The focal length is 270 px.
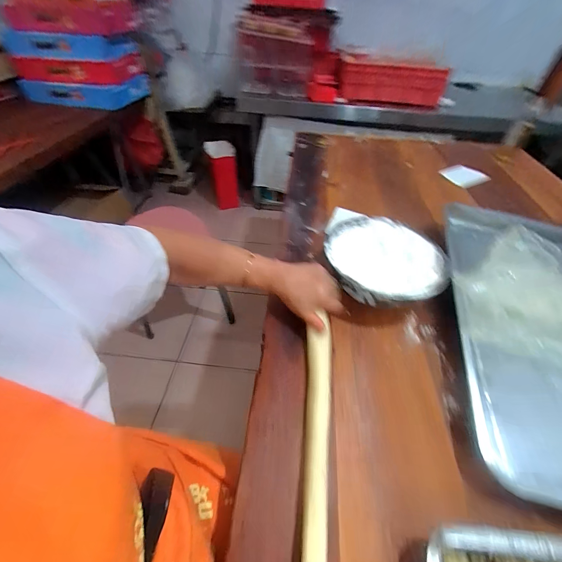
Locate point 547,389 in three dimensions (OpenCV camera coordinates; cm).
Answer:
(41.1, 16.7, 41.7)

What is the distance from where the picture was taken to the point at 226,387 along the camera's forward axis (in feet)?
3.670

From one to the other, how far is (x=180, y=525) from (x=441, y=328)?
484mm

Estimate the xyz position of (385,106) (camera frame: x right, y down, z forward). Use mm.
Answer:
(505, -845, 1308)

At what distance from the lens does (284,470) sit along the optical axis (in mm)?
341

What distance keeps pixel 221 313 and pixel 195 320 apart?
126 mm

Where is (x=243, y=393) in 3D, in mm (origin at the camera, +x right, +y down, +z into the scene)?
(-152, 459, 1108)

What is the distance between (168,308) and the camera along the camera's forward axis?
132.5cm

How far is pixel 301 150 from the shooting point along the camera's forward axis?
43.74 inches

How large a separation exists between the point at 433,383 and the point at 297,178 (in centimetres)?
70.3

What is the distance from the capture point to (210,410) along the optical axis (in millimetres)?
1095

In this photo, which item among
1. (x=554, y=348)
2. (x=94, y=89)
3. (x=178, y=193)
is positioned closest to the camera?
(x=554, y=348)

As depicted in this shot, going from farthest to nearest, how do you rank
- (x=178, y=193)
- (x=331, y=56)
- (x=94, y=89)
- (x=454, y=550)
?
(x=178, y=193) → (x=94, y=89) → (x=331, y=56) → (x=454, y=550)

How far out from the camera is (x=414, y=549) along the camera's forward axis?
29.8 cm

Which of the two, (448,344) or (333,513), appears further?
(448,344)

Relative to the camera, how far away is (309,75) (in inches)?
53.95

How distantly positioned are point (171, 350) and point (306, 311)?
3.109 feet

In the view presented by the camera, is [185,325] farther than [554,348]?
Yes

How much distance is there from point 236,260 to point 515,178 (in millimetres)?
1133

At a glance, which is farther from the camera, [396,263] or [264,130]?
[264,130]

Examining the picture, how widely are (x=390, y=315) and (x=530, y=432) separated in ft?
0.815

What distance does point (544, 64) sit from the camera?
4.024ft

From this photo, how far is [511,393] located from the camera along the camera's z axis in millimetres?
415
